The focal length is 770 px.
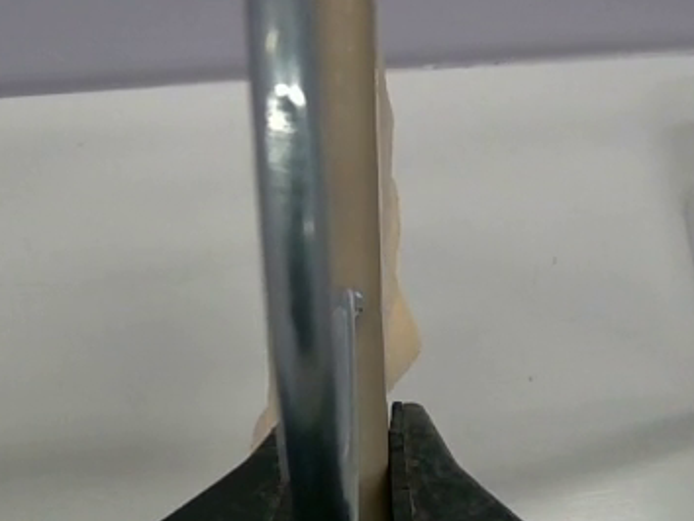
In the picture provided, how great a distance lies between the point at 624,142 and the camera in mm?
642

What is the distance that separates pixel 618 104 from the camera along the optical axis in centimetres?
66.2

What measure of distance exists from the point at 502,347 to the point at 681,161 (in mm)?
241

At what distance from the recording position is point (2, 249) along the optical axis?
561mm

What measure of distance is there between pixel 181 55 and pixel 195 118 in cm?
4.8

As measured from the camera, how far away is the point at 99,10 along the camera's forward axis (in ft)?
1.870

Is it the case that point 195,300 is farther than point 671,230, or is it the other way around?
point 671,230

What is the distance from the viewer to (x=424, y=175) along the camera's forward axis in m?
0.613

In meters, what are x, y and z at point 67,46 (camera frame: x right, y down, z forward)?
(-0.206, -0.157, 0.594)

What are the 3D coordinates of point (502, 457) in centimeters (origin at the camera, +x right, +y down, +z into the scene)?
(10.6, 13.4, 50.7)

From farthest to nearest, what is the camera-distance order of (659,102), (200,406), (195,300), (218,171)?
(659,102)
(218,171)
(195,300)
(200,406)

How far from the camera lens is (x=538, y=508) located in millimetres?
492

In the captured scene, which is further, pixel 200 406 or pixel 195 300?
pixel 195 300

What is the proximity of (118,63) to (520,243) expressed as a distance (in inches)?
13.38

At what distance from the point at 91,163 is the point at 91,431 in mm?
211

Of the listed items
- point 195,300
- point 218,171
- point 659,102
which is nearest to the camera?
point 195,300

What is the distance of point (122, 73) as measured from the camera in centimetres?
62.5

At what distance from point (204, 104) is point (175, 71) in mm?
34

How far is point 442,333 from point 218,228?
183mm

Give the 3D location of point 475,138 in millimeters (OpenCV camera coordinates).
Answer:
(106, -99, 634)

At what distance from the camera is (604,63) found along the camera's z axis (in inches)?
26.90

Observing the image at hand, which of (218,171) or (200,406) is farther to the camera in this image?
(218,171)

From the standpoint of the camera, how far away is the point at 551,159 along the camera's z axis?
629 mm
